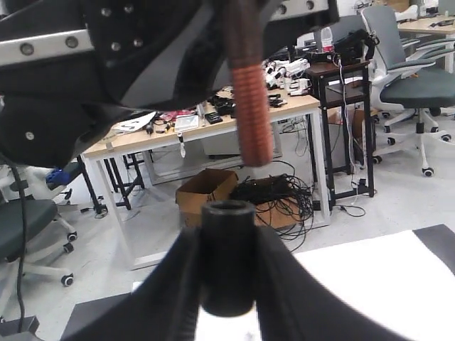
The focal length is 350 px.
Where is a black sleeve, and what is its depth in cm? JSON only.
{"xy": [228, 255], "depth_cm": 10.6}
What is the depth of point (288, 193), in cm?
202.6
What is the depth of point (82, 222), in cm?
263.1
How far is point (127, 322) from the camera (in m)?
0.065
